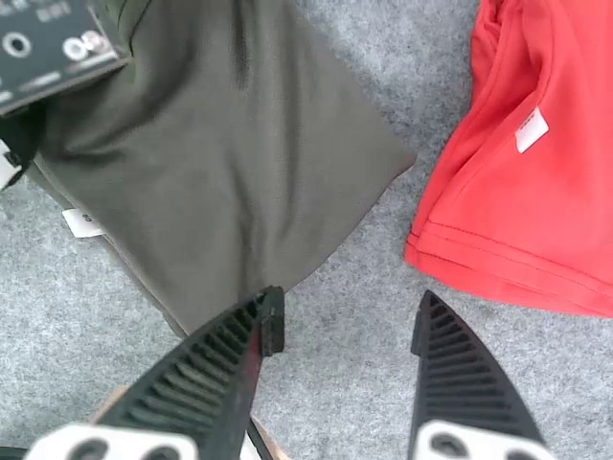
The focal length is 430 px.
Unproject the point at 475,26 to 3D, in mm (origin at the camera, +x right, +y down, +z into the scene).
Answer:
(77, -99, 209)

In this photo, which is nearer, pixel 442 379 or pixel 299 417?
pixel 442 379

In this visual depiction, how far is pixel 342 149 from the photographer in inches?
8.94

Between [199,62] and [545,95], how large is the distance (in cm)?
15.9

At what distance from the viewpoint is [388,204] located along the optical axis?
24.4cm

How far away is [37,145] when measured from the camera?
0.198 meters

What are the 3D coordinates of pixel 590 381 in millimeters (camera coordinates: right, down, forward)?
(181, 100, 285)

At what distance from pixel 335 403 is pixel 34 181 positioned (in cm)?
21.8

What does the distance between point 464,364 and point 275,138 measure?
15.6cm

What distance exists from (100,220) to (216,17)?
118 millimetres

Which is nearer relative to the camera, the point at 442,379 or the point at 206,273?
the point at 442,379

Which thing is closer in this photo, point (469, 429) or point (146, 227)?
point (469, 429)

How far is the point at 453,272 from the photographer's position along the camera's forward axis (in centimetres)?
23.6

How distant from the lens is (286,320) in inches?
10.27

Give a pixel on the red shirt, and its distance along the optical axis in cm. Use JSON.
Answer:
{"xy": [536, 163], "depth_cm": 21.0}

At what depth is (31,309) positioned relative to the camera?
0.250 meters

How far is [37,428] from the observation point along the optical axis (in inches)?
10.75

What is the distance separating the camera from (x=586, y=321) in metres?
0.272
